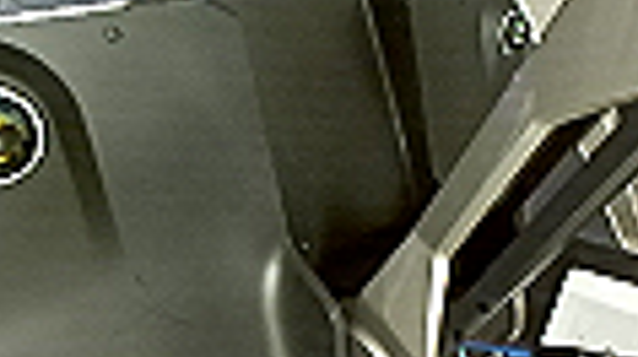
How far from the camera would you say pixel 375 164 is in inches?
19.34

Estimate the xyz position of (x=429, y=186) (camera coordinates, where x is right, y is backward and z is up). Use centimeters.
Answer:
(11.7, -50.7, -0.9)

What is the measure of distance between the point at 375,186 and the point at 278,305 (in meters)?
0.169

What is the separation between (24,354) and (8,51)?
0.164 m

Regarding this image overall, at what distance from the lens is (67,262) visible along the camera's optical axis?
0.286m

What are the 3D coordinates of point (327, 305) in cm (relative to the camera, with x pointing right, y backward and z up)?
(0.7, -36.5, -9.7)

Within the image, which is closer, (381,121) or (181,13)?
(181,13)

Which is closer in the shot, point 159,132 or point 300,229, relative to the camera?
point 159,132

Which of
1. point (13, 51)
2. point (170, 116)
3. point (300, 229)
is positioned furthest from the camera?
point (300, 229)

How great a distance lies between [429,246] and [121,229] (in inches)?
7.70

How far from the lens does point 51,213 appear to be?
279mm

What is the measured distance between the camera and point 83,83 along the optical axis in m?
0.291

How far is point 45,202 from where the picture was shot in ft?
0.909

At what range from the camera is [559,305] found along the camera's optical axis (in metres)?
1.042

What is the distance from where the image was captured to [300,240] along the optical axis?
0.426 metres

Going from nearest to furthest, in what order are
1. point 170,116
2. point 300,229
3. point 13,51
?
point 13,51
point 170,116
point 300,229

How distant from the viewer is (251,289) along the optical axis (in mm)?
370

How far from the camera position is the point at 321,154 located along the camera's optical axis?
448mm

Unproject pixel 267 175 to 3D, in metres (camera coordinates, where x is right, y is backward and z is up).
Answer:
(-0.039, -0.373, 0.002)

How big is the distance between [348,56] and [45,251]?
1.029 feet

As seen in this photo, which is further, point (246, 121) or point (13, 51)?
point (246, 121)

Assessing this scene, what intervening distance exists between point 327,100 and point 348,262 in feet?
0.504

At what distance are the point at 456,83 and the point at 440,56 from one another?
1.52 inches
